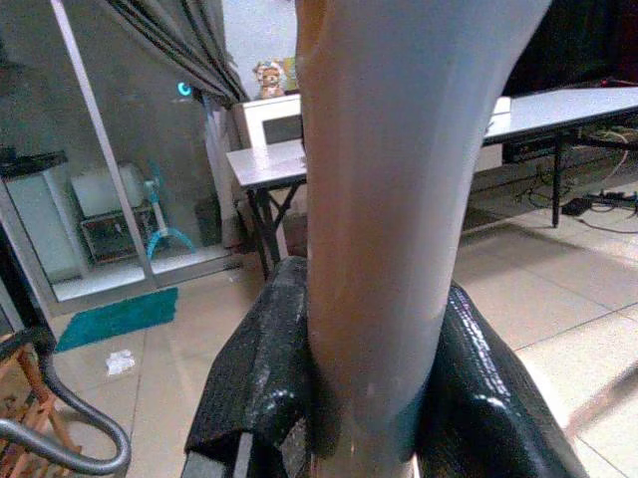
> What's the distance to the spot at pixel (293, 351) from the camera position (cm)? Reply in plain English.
The spot at pixel (293, 351) sits 6.1 cm from the camera.
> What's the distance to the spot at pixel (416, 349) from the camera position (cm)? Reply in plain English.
The spot at pixel (416, 349) sits 5.8 cm from the camera.
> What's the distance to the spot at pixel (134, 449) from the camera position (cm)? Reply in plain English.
The spot at pixel (134, 449) sits 107.6 cm from the camera.
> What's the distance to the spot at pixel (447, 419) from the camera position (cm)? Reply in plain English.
The spot at pixel (447, 419) sits 6.2 cm from the camera.
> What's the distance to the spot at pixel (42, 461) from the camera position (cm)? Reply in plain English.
The spot at pixel (42, 461) sits 93.0 cm from the camera.
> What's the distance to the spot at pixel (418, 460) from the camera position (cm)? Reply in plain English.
The spot at pixel (418, 460) sits 7.4 cm from the camera.
